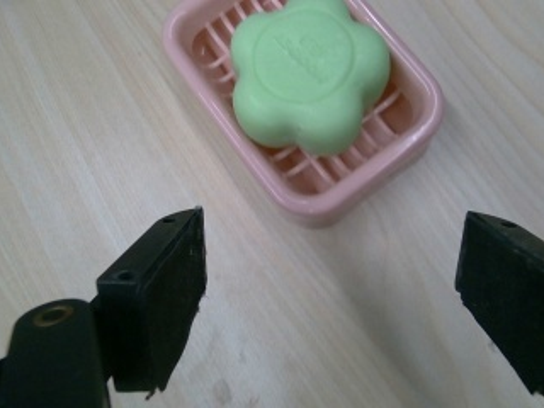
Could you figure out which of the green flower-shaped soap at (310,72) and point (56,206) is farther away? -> Point (56,206)
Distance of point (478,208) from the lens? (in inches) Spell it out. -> Seven inches
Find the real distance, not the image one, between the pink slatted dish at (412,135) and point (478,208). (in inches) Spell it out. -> Two inches
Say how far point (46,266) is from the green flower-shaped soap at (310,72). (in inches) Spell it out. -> Seven inches
